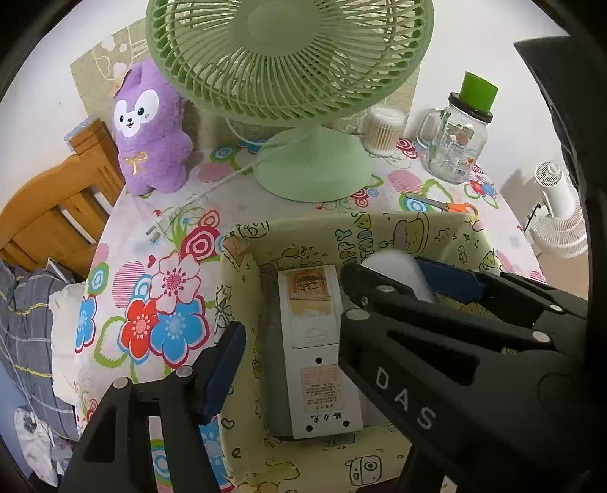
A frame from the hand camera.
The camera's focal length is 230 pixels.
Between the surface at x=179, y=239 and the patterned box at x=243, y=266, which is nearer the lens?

The patterned box at x=243, y=266.

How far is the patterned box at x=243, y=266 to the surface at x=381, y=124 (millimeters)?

299 millimetres.

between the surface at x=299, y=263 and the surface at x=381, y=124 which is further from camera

The surface at x=381, y=124.

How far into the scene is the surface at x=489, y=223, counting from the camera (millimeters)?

275 millimetres.

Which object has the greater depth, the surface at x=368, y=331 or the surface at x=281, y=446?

The surface at x=281, y=446.

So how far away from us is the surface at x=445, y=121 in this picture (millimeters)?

244 millimetres.

